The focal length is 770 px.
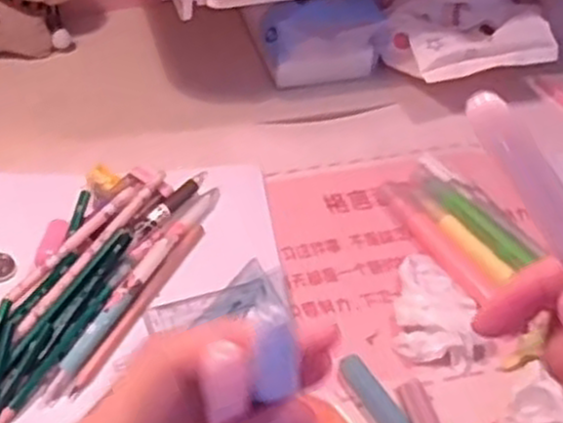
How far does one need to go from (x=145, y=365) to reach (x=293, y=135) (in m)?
0.43

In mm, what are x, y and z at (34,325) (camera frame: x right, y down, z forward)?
(-153, 70, 457)

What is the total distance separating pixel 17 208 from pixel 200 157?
14.5 centimetres

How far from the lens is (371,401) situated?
1.527ft

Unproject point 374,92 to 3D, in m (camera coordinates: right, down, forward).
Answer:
(0.072, -0.099, 0.666)

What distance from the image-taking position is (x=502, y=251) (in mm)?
535

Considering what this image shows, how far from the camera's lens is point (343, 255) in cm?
54.8

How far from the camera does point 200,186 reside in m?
0.56

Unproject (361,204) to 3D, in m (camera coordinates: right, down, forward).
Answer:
(0.054, -0.005, 0.579)

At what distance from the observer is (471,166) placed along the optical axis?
608 mm

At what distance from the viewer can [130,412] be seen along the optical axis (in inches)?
7.75

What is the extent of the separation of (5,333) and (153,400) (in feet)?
0.93

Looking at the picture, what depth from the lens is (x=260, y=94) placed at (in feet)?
2.12

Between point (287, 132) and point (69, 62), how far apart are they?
20.3 centimetres

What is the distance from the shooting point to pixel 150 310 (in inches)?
19.49

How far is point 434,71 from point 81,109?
0.921ft

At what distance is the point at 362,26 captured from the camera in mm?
652

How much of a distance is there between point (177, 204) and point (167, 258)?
1.75 inches
